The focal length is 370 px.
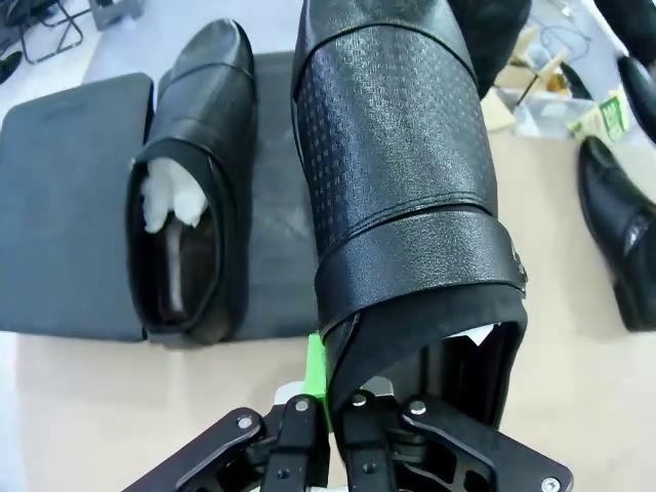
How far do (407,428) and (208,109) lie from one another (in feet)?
0.745

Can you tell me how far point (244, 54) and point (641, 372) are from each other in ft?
1.892

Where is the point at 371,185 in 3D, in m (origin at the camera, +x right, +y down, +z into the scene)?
(0.012, -0.020, 0.107)

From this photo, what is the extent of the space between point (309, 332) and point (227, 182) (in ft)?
0.447

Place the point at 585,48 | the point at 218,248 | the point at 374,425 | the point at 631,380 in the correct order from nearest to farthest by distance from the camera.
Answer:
the point at 374,425, the point at 218,248, the point at 631,380, the point at 585,48

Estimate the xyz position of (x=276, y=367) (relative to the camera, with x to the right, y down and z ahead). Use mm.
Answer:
(-52, 110, 342)

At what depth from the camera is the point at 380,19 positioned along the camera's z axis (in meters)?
0.119

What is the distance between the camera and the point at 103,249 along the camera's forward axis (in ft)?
0.952

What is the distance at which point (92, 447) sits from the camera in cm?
30.2

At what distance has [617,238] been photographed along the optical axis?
0.355 m

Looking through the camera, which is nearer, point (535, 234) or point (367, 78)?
point (367, 78)

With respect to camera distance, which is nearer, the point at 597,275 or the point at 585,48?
the point at 597,275

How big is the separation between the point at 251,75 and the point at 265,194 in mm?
101

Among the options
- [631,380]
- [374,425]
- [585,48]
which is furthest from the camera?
[585,48]

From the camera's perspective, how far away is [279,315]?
0.962 ft

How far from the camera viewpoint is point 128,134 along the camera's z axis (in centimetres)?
29.4

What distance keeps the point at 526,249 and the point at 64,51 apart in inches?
103.41

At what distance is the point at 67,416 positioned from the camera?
1.017ft

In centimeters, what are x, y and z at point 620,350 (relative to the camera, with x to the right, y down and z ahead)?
(36.2, 12.2, 35.1)

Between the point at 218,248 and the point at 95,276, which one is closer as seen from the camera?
the point at 218,248

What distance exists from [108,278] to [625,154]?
2.309ft

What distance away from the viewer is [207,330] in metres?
0.218

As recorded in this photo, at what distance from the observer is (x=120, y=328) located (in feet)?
0.934
